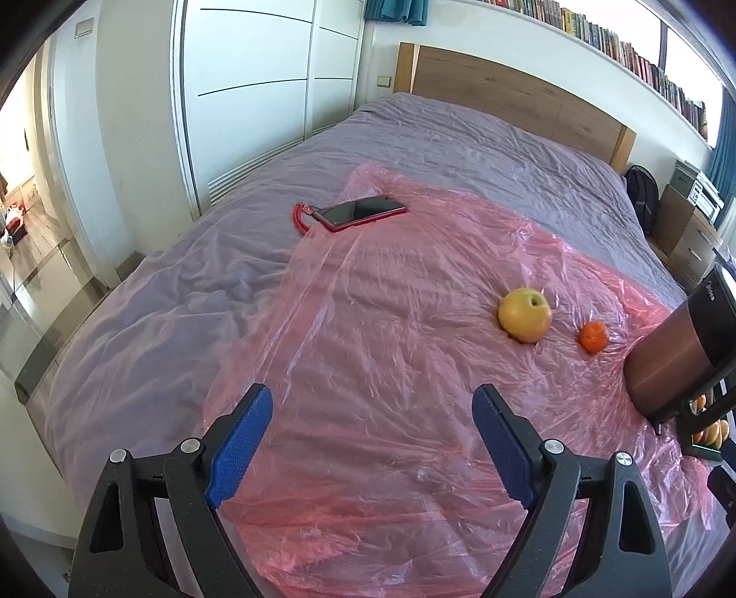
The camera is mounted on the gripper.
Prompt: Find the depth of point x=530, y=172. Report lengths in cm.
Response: It's 83.3 cm away.

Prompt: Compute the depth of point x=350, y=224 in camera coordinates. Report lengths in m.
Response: 0.441 m from the camera.

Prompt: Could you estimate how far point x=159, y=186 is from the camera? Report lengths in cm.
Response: Around 64.8 cm.

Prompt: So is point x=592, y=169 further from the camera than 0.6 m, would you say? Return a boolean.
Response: True

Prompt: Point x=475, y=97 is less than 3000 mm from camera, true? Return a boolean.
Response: True

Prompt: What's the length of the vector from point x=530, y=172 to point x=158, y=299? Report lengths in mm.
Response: Looks like 1140 mm.

